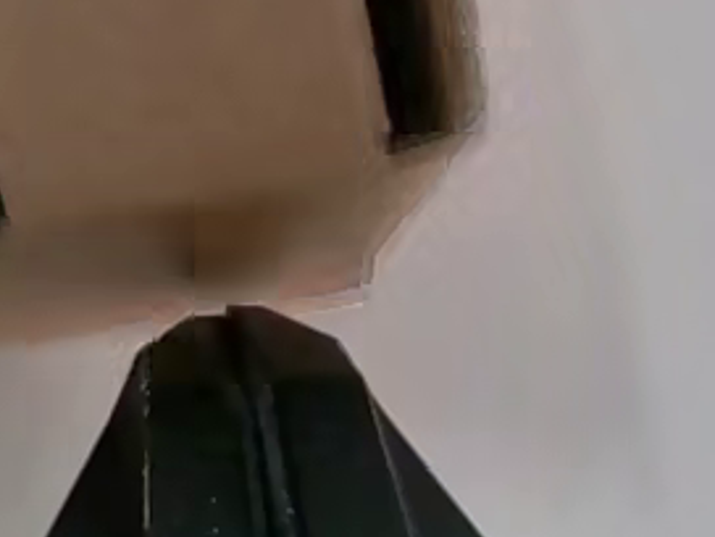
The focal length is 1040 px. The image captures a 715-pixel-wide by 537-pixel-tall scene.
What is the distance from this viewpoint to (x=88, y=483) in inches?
2.60

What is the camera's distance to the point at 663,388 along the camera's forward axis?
0.477 feet

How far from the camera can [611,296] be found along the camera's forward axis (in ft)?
0.475

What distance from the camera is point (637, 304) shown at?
0.477ft

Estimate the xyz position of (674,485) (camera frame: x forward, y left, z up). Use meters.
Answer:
(0.144, -0.041, -0.028)

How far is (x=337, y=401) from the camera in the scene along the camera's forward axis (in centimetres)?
7.2

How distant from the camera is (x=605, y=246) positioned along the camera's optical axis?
14.5cm

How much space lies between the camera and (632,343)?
0.476 feet

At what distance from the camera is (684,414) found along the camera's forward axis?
145mm

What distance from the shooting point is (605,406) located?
0.144 m
